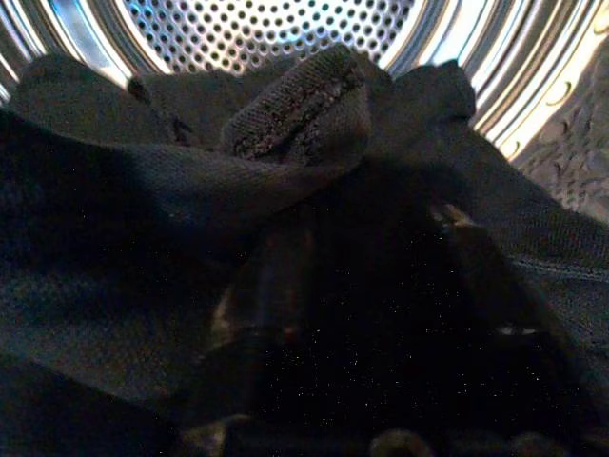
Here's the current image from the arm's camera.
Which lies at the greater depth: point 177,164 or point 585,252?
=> point 585,252
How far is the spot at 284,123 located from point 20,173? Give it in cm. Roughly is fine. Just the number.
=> 4
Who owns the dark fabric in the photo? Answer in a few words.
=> Can't tell from the photo.
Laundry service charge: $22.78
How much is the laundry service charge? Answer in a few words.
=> $22.78
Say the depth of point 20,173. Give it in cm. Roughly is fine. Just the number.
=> 5
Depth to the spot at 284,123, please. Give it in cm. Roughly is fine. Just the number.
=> 7
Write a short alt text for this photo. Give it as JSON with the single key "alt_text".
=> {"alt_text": "Close view of dark fabric inside a shiny drum with a perforated back, with a dark gripper in the foreground."}
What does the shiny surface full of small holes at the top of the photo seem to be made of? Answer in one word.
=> Metal
